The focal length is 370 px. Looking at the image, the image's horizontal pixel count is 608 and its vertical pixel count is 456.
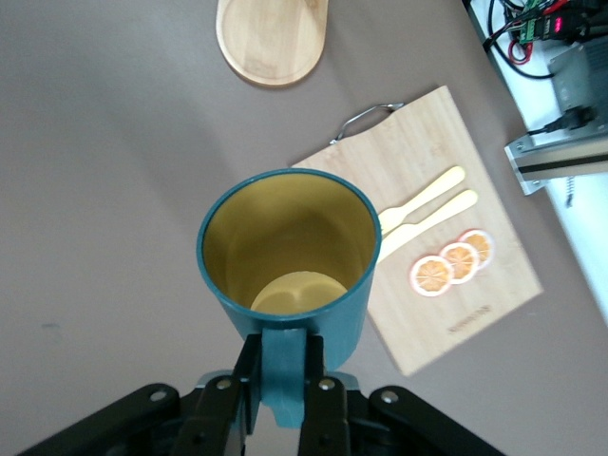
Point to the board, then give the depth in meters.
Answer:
(446, 276), 0.507 meters

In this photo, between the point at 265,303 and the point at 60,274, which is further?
the point at 60,274

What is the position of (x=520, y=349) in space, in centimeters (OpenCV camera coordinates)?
(32.3, 17.7, 55.3)

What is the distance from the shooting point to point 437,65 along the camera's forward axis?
508 mm

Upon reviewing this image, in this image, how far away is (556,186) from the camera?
545mm

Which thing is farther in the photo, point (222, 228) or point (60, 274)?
point (60, 274)

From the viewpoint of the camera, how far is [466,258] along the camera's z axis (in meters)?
0.510

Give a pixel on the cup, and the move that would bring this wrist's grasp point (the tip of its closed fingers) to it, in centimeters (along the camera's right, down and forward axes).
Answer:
(289,271), offset (-0.1, -3.8, 6.8)

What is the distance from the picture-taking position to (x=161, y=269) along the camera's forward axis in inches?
18.47

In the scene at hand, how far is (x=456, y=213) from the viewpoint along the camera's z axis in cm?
50.2

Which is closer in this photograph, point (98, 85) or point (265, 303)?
point (265, 303)

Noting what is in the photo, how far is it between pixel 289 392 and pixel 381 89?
0.453 meters

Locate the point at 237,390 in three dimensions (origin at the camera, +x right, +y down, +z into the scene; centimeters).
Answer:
(-2.2, 5.0, 11.5)

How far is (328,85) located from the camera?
0.488 meters

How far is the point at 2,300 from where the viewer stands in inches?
17.44

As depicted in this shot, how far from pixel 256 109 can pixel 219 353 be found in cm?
32.4

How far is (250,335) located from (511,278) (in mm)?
496

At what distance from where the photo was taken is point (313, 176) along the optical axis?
0.179 m

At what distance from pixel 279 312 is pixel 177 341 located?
31.6cm
